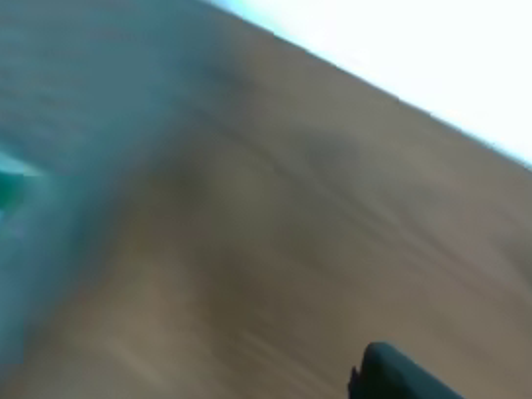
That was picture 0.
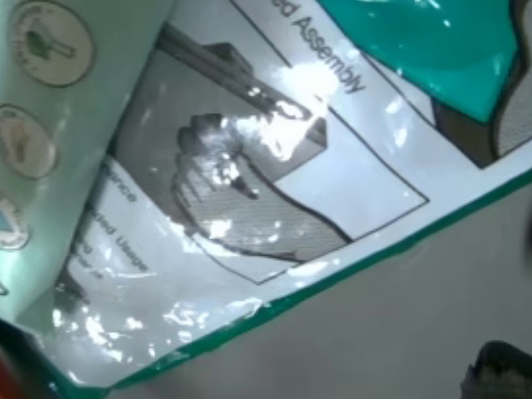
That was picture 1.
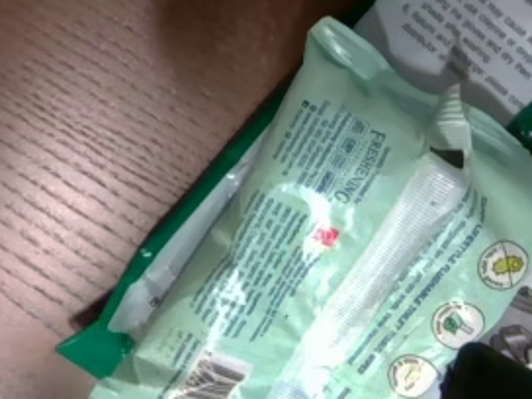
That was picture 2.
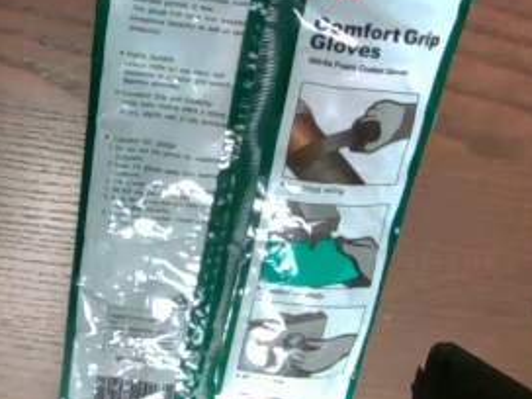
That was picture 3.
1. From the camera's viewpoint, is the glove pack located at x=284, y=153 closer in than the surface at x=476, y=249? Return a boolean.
True
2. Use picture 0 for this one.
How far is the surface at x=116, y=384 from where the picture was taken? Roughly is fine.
About 45 centimeters
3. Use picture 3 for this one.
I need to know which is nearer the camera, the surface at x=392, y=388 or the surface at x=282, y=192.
The surface at x=282, y=192
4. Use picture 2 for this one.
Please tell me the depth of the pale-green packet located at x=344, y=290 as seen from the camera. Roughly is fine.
About 17 centimeters
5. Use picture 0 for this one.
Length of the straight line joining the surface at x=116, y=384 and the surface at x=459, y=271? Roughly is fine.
About 30 centimeters
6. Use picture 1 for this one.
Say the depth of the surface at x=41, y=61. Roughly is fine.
About 8 centimeters
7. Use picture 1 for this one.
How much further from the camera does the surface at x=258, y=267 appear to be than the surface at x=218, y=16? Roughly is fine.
About 3 centimeters
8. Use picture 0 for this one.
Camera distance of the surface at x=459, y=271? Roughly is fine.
About 57 centimeters
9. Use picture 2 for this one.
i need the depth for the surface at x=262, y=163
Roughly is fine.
About 16 centimeters
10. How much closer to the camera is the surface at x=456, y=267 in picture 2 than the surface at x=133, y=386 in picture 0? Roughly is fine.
28 centimeters
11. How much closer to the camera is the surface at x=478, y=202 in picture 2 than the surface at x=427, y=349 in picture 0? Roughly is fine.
36 centimeters
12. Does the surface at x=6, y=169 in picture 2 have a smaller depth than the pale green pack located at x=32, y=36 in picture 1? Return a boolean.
False
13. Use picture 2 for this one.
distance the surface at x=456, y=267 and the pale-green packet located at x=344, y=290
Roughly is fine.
About 3 centimeters
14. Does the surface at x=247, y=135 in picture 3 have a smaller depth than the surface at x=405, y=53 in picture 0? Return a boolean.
True
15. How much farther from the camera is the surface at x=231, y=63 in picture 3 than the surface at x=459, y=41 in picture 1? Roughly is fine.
15 centimeters
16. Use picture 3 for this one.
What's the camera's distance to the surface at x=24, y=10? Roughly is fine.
About 22 centimeters
